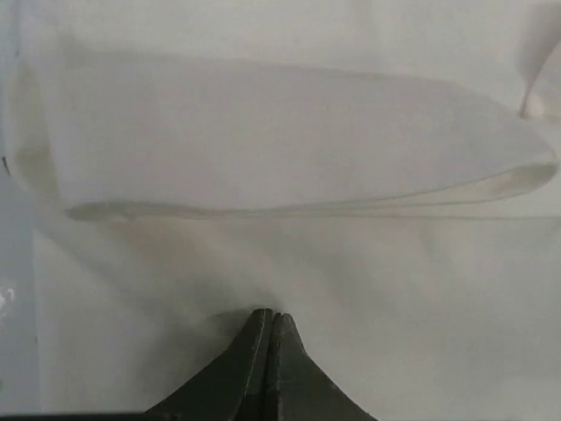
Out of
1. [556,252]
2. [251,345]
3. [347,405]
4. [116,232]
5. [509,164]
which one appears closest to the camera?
[347,405]

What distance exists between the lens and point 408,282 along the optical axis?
15.7 centimetres

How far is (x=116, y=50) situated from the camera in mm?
123

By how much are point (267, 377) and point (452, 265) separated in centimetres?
9.2

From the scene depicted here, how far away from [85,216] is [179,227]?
0.025 m

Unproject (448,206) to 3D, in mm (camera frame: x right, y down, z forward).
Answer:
(55, -1, 154)

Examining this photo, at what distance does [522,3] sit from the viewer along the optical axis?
15.3 cm

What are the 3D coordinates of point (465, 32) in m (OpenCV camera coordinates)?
(0.058, -0.056, 0.150)

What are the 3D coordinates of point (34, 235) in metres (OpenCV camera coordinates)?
(-0.066, 0.007, 0.128)

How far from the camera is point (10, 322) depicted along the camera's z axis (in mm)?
130

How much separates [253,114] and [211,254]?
0.042 m

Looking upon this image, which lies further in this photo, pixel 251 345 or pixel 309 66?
pixel 309 66

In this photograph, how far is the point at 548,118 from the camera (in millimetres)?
164

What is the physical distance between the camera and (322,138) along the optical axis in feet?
0.465

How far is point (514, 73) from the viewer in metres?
0.157

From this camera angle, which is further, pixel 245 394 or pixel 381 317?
pixel 381 317

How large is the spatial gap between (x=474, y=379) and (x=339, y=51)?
0.130m

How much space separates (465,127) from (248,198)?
0.245 ft

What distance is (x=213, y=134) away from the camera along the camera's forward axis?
132 mm

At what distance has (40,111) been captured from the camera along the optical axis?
121 mm

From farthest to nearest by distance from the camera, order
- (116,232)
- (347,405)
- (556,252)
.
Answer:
(556,252), (116,232), (347,405)

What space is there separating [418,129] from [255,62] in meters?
0.055
